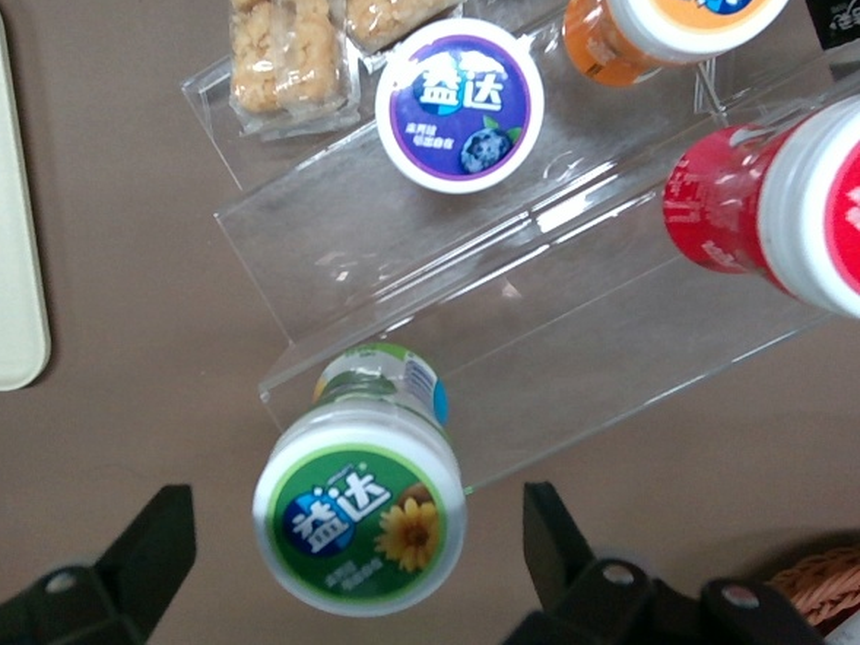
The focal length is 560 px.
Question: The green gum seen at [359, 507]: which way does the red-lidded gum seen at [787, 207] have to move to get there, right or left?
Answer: Left.

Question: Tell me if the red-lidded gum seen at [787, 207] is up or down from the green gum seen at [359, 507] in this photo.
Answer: Up.

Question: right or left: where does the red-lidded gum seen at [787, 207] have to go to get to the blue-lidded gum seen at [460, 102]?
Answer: Left.

